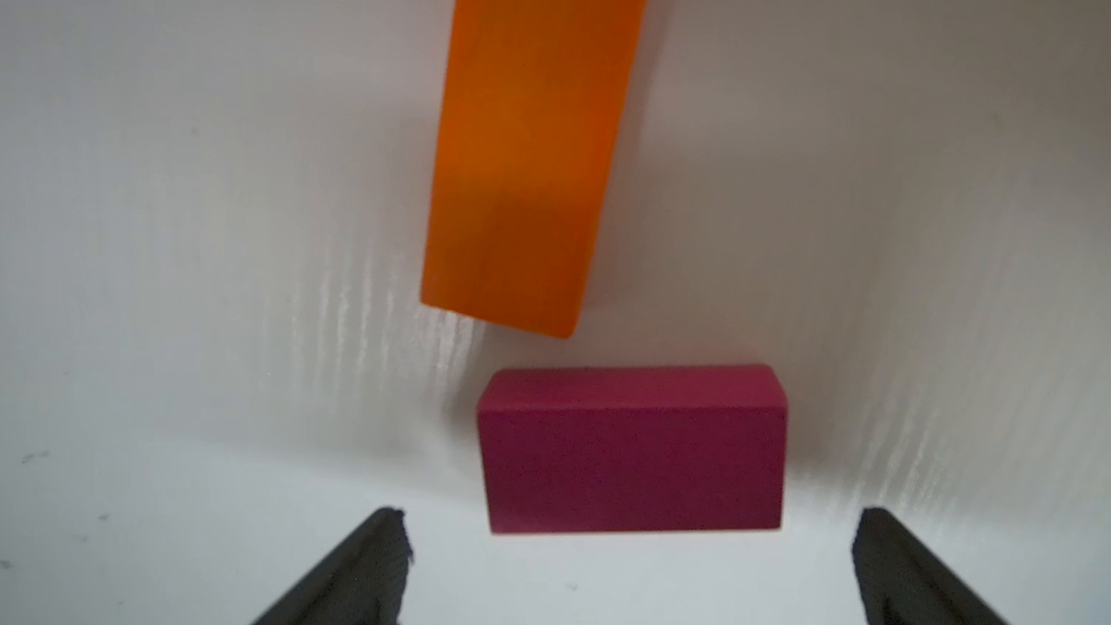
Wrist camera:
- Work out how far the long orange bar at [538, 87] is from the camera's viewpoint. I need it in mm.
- Roughly 82mm from the viewpoint.
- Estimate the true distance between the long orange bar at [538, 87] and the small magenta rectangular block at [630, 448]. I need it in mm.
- I get 65mm.
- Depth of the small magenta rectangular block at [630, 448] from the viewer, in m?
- It's 0.096m away.
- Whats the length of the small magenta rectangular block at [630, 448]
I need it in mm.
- It's 60mm long.
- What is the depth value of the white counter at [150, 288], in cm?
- About 10.0cm.
